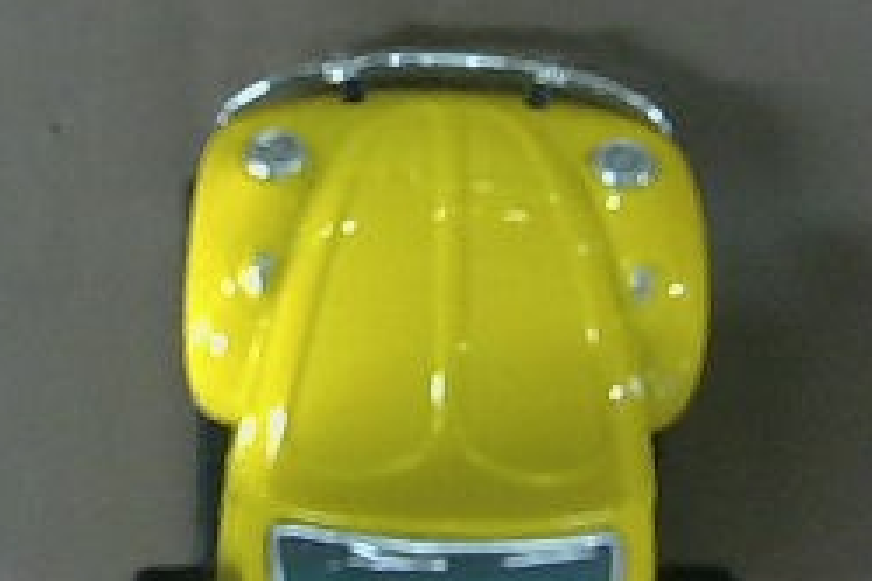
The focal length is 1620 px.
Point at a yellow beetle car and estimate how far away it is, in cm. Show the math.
Pixel: (450, 278)
Edges: (222, 483), (653, 483)
Apparent span = 653 - 222 = 431 px
Actual span ≈ 3.5 cm
Depth = focal length × actual span / apparent span = 1620 × 3.5 / 431 = 13.2 cm
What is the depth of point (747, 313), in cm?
16.6
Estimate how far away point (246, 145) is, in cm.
14.2
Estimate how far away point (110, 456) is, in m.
0.17
